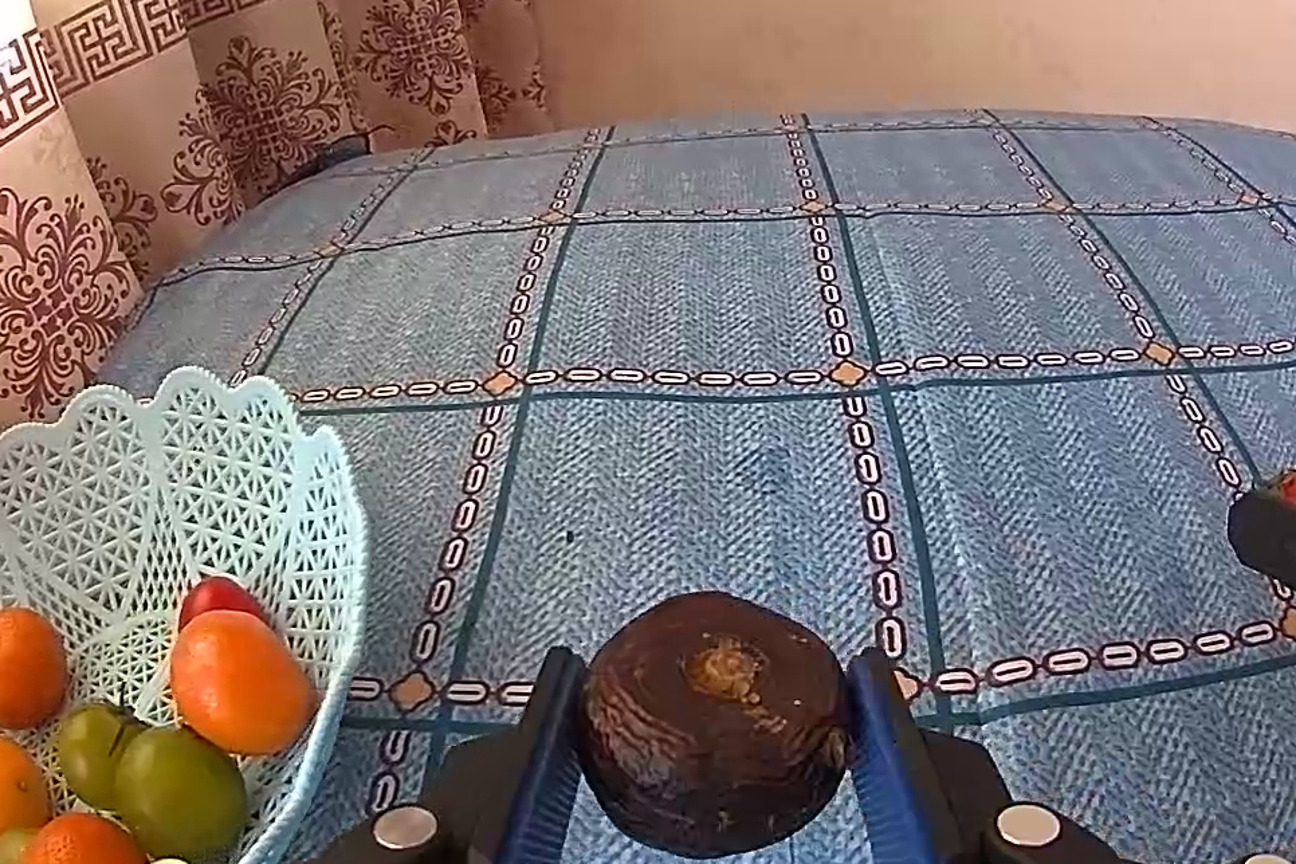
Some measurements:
The width of the dark brown wrinkled round fruit located at x=715, y=703 is 3 cm.
Along the camera's viewing axis, the basket located at x=97, y=515 is 23 cm out.
The distance between the lens and the small red fruit located at x=231, y=589 is 20 cm.
